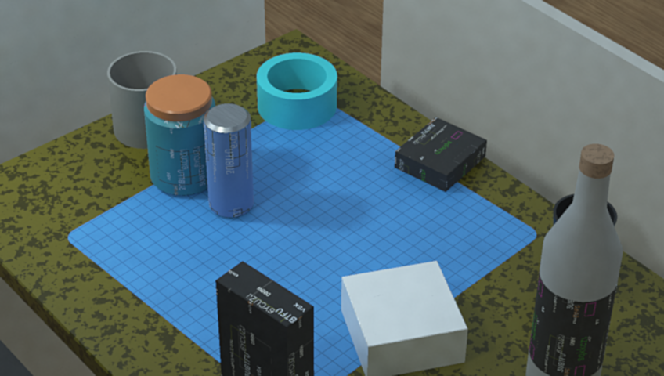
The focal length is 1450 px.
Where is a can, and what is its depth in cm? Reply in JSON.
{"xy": [229, 160], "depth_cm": 165.2}
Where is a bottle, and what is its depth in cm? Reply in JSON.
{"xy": [578, 278], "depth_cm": 137.6}
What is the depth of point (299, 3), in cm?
379.5
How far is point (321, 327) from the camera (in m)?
1.575
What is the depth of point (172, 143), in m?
1.686
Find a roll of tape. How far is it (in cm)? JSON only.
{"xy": [297, 104], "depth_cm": 181.9}
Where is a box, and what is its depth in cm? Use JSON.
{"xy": [403, 319], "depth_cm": 151.3}
